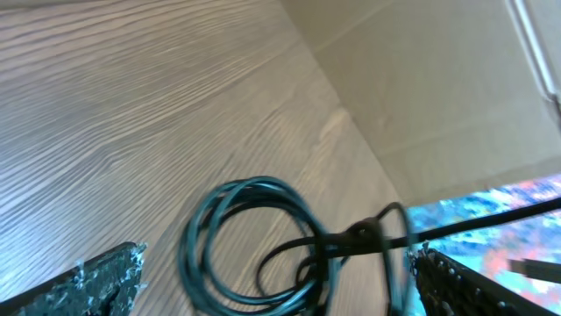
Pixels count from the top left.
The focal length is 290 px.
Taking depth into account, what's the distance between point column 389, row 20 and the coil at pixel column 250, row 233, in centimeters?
61.7 centimeters.

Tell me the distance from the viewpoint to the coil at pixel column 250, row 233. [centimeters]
40.5 centimeters.

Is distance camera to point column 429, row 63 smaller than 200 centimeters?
Yes.

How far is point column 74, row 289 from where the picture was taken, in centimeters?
6.5 centimeters.

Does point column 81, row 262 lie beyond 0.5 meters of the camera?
No.

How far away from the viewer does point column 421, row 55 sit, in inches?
27.9 inches.

